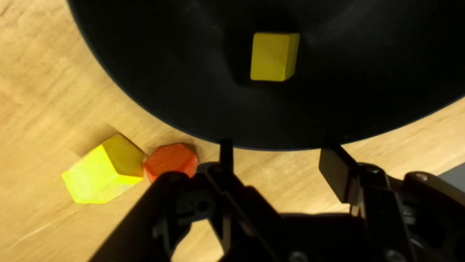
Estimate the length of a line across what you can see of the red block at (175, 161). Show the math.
Physical size ≈ 4.1 cm
Edge pixels: (143, 166), (197, 158)
Apparent size = √((197 − 143)² + (166 − 158)²) = 55 px
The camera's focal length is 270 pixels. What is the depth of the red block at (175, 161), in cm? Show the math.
Depth = focal length × physical size ÷ apparent size = 270 × 4.1 ÷ 55 = 20.1 cm
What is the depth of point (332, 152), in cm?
15.0
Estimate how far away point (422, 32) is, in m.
0.13
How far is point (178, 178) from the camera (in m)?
0.11
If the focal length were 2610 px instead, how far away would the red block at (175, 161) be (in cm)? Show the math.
Depth = focal length × physical size ÷ apparent size = 2610 × 4.1 ÷ 55 = 194.6 cm
